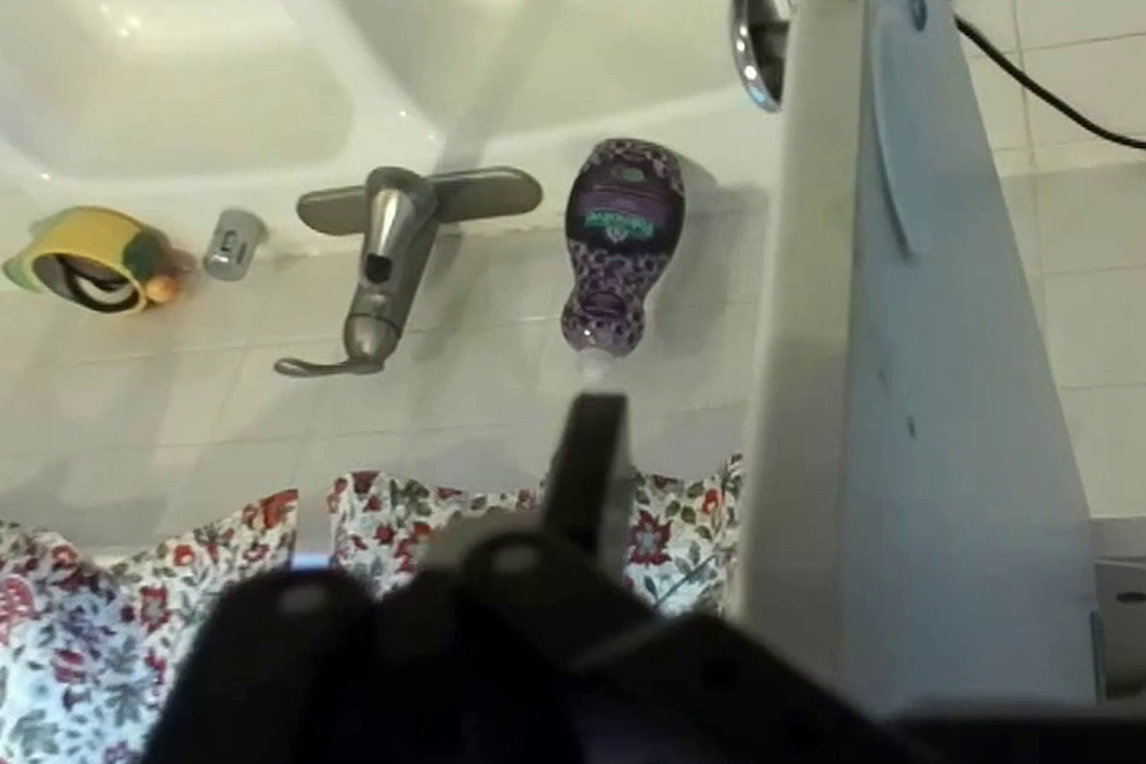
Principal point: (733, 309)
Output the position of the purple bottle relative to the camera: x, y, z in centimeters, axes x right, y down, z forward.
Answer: (-9.2, -5.5, 100.0)
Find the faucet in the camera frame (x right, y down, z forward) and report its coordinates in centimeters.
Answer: (-26.6, -3.2, 92.1)
